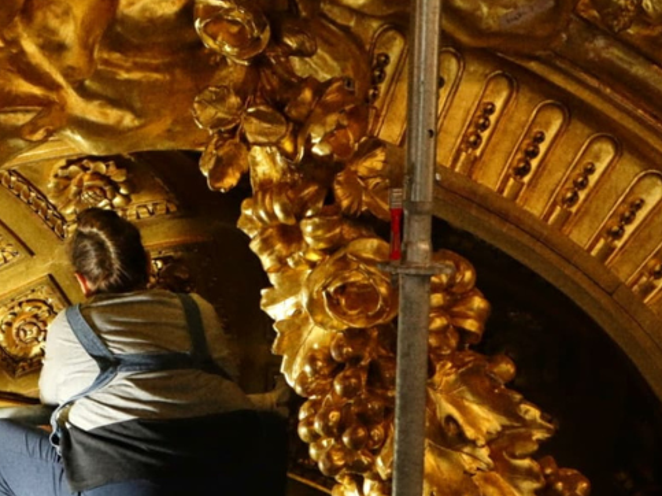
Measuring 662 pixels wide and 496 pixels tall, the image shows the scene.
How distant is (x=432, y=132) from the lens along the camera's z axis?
8.68 feet

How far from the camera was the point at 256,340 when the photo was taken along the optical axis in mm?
4076

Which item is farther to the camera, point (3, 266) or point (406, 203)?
point (3, 266)

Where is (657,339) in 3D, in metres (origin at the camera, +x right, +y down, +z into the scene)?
(0.68, 0.19, 3.76)

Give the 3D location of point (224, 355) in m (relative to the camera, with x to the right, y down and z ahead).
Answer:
(-0.22, 0.22, 3.66)

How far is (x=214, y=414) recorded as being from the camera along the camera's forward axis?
11.8 feet

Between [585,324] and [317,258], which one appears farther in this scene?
[585,324]

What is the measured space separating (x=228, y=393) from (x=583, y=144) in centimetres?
90

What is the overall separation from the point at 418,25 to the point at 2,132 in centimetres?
100

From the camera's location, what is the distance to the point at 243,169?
3.28 m

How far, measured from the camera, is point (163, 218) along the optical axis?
3.91 meters

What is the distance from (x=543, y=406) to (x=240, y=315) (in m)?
0.71

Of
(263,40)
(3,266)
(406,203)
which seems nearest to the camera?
(406,203)

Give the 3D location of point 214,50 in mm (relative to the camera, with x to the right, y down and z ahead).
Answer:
(-213, -362, 3244)

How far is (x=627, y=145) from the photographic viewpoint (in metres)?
3.75

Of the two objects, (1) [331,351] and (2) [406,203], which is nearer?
(2) [406,203]

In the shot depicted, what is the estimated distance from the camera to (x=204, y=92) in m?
3.23

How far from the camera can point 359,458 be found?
3.26m

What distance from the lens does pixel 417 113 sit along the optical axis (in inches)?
103

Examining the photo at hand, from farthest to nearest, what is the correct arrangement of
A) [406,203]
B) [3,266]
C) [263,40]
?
[3,266]
[263,40]
[406,203]

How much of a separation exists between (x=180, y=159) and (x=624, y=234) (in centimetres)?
96

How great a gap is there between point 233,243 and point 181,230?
132 mm

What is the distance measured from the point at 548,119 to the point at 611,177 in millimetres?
184
